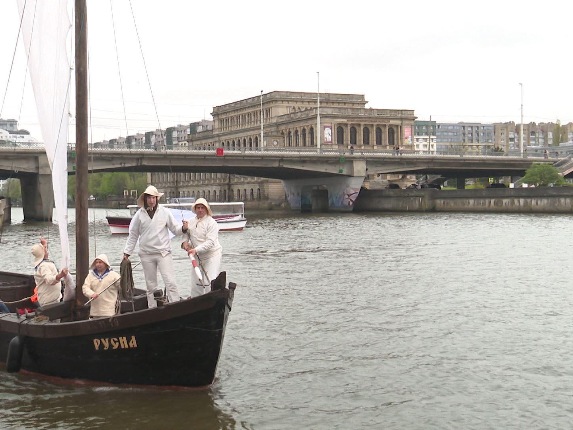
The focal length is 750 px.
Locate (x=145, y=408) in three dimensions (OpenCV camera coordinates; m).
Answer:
(-2.10, 2.88, 11.16)

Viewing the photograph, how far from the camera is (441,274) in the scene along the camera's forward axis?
26.0 metres

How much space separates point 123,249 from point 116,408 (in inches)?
1184

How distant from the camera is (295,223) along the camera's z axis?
65.7m

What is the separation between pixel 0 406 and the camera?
1143cm

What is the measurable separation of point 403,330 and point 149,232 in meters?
6.74

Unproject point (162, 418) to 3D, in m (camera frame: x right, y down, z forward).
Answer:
(-1.78, 2.93, 10.78)

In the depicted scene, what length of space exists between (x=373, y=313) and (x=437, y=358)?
178 inches

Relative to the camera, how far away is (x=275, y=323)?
1740cm

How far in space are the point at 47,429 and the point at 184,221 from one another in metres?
3.60

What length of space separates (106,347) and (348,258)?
21158 mm

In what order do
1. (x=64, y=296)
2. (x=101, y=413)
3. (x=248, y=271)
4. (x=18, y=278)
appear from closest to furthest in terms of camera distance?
(x=101, y=413) → (x=64, y=296) → (x=18, y=278) → (x=248, y=271)

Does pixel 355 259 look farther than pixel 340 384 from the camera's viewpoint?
Yes

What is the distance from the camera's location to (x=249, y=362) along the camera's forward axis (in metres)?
13.8

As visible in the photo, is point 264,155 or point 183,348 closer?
point 183,348

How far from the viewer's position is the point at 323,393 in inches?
470

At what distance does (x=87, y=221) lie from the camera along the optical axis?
13209mm

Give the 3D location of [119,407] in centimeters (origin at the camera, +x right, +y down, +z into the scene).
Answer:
(-251, 290, 1121)

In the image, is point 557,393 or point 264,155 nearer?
point 557,393

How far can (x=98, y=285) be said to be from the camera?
12.2m

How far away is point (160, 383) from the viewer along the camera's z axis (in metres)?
11.7

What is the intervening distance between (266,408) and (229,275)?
51.0ft

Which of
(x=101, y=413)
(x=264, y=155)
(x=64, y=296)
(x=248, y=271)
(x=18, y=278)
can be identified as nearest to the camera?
(x=101, y=413)
